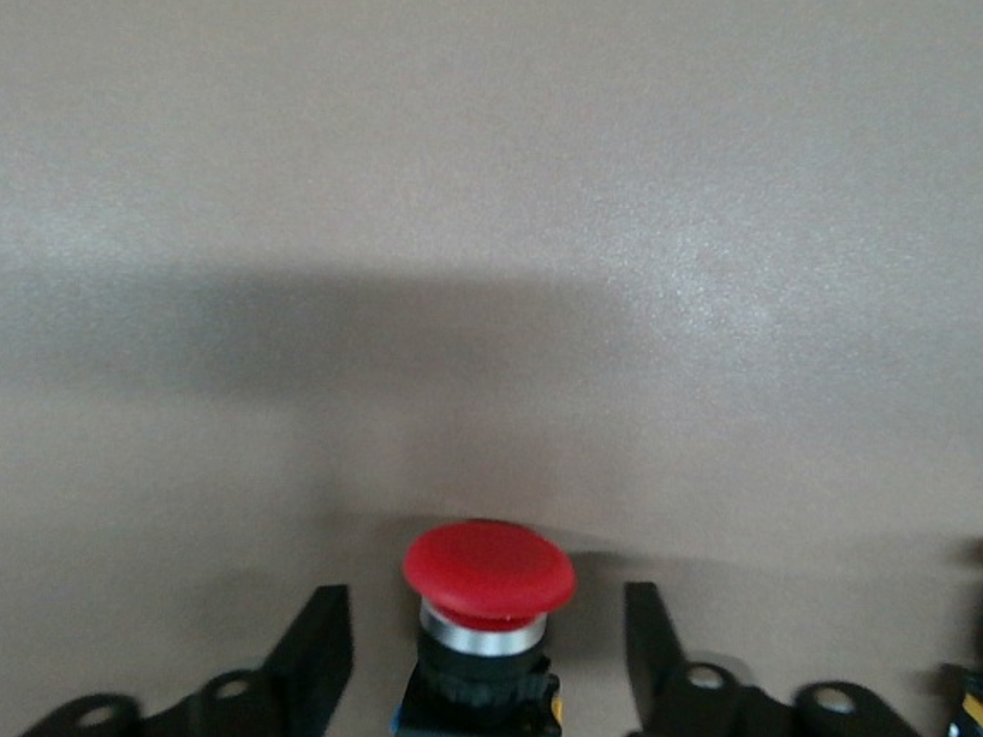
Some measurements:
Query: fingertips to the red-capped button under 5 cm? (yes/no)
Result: yes
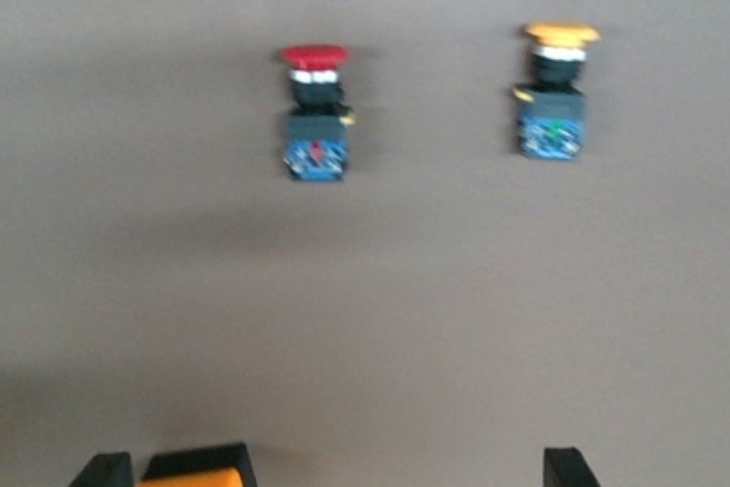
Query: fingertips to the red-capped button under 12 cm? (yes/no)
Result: no
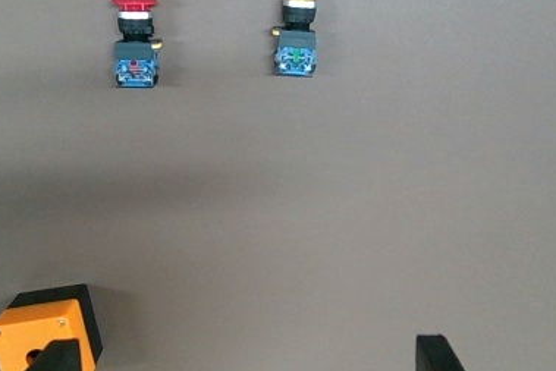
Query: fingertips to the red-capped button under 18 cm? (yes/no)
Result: no
